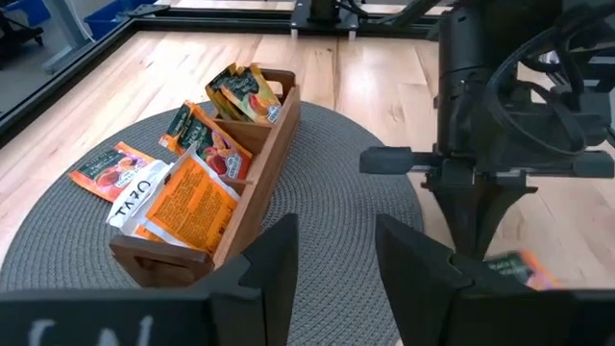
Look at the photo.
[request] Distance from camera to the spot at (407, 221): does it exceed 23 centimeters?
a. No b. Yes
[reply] b
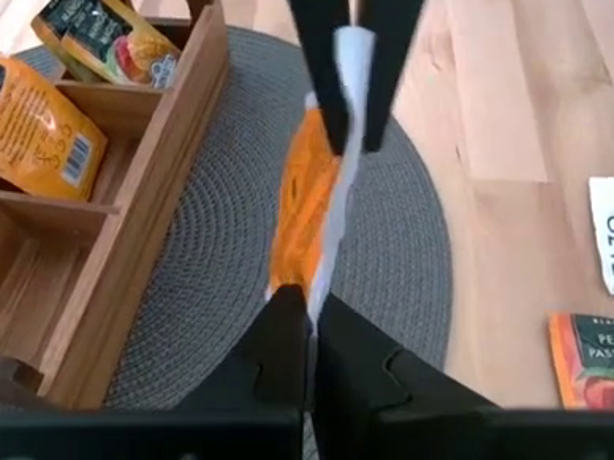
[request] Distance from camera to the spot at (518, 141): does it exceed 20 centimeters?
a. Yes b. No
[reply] a
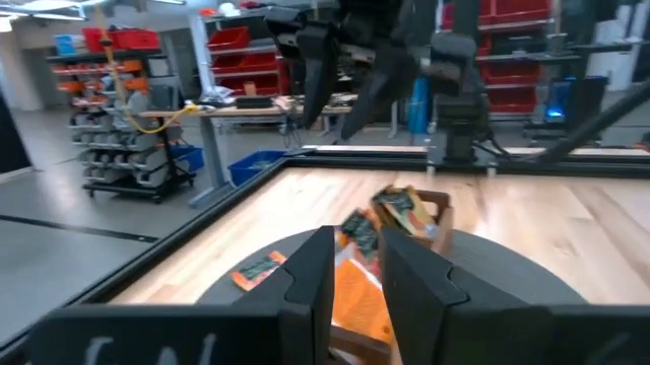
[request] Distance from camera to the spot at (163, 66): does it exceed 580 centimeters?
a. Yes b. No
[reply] b
